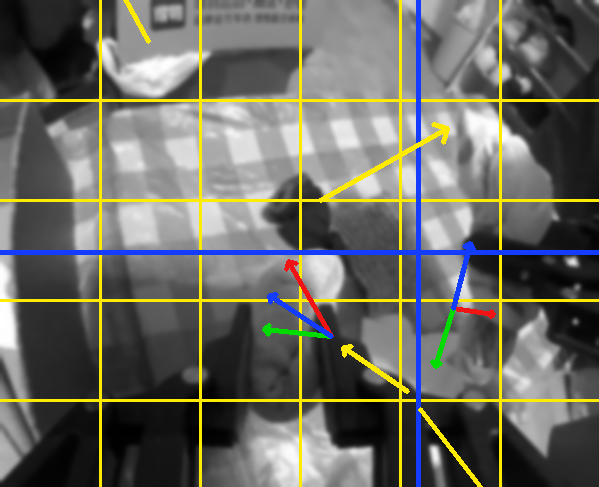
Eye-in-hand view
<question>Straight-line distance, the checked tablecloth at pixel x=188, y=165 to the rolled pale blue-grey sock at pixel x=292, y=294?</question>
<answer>212 millimeters.</answer>
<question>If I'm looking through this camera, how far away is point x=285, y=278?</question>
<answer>113 millimeters.</answer>
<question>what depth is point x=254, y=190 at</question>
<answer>295 millimeters.</answer>
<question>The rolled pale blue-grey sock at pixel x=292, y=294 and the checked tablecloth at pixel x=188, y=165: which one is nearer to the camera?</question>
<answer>The rolled pale blue-grey sock.</answer>
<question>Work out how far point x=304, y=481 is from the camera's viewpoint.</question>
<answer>196 millimeters.</answer>
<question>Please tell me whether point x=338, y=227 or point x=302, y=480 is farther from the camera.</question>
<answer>Point x=338, y=227.</answer>
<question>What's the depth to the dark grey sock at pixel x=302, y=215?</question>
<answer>263 millimeters.</answer>
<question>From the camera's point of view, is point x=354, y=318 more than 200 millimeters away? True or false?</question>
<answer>True.</answer>
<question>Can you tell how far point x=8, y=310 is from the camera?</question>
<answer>150 millimeters.</answer>
